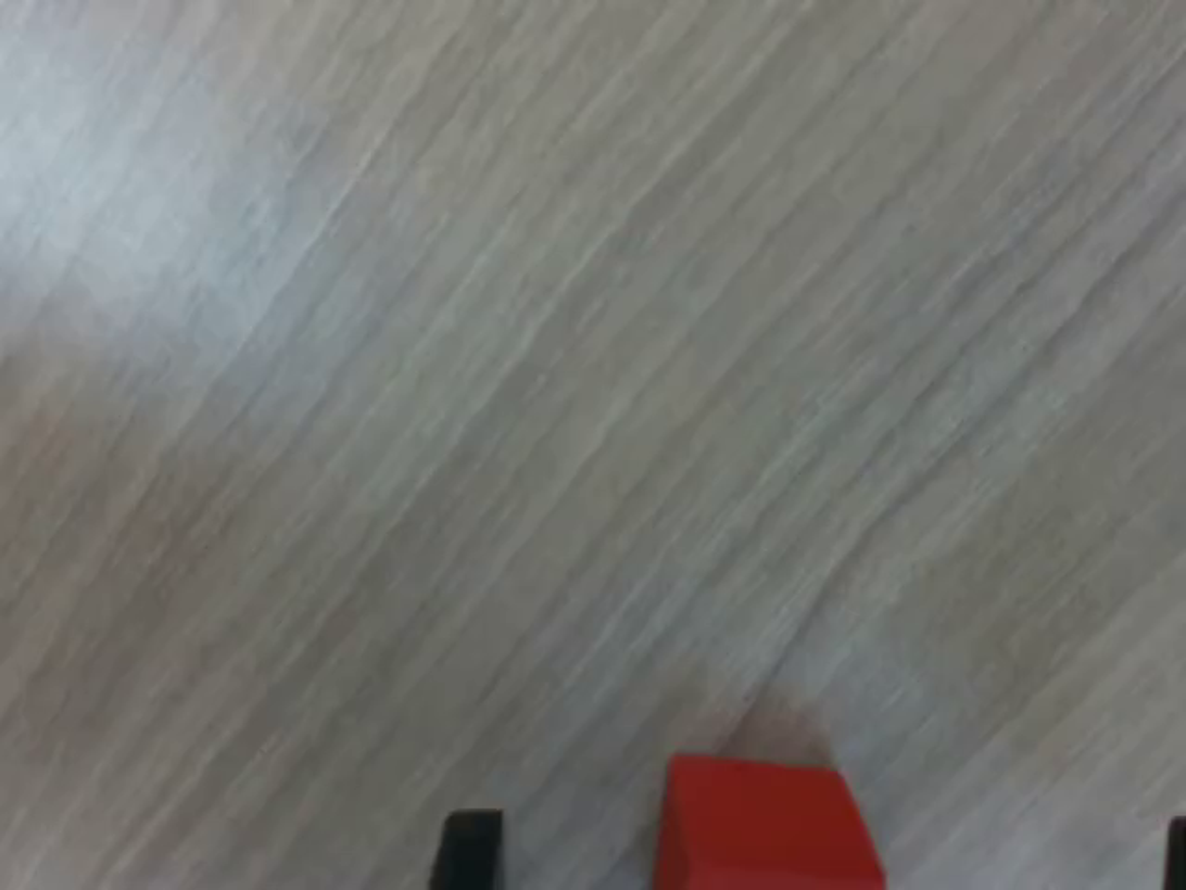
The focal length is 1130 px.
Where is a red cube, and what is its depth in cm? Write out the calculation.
Location: (747, 826)
Edge pixels: (662, 822), (862, 822)
Size in pixels = 862 - 662 = 200 px
Physical size ≈ 2.7 cm
Distance from the camera = focal length × physical size / size in pixels = 1130 × 2.7 / 200 = 15.3 cm
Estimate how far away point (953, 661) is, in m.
0.161
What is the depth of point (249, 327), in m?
0.148
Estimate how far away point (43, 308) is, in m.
0.147
